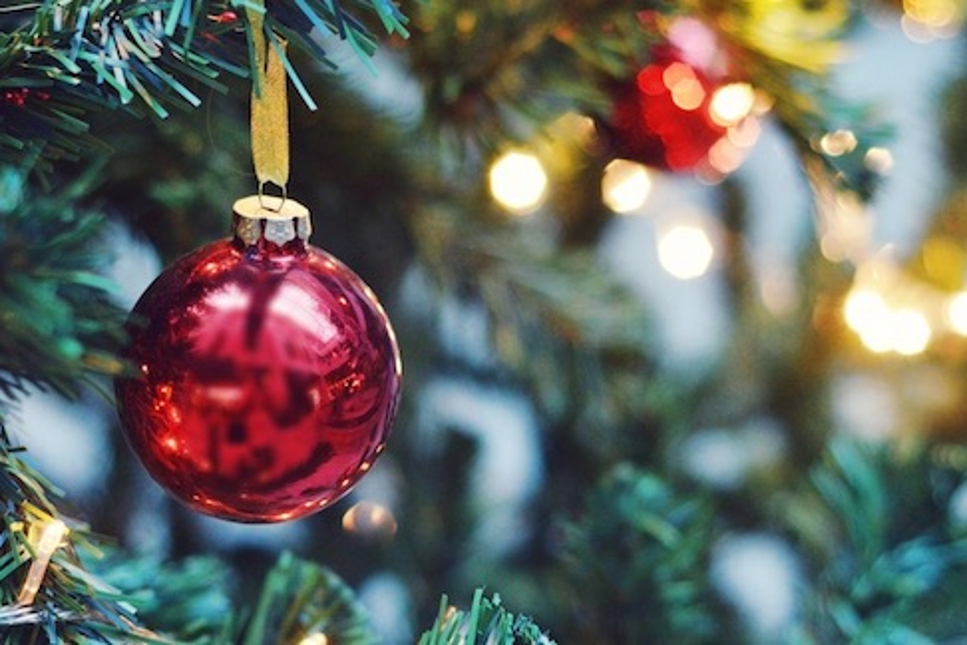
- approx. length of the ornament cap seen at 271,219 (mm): 17
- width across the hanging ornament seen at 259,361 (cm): 5.8
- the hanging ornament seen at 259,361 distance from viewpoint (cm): 39.3
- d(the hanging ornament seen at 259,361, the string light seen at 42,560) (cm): 5.9
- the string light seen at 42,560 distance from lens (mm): 384
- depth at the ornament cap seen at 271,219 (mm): 413
